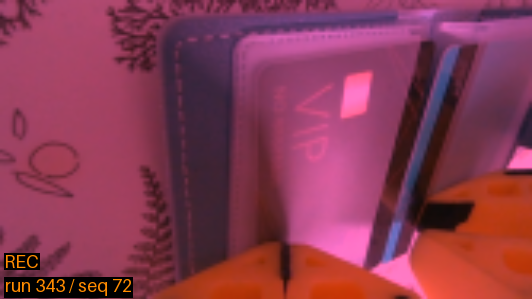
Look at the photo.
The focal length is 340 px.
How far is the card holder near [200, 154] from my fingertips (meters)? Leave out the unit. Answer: 0.042
